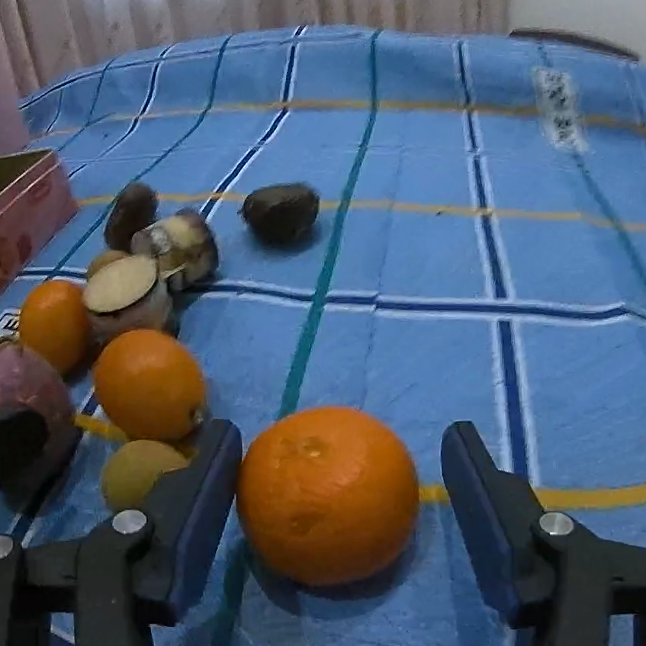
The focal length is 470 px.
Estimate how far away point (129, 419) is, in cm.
13.5
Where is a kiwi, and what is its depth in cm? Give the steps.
Pixel: (280, 213)
Edge pixels: (244, 218), (318, 211)
Size in pixels = sqrt((318 - 244)**2 + (218 - 211)**2) = 74 px
Real size ~ 3.6 cm
Depth = focal length * real size / size in pixels = 470 * 3.6 / 74 = 22.9 cm
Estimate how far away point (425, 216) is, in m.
0.239
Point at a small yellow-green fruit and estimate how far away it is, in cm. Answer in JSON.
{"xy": [132, 471], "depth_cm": 11.8}
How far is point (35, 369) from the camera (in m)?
0.126
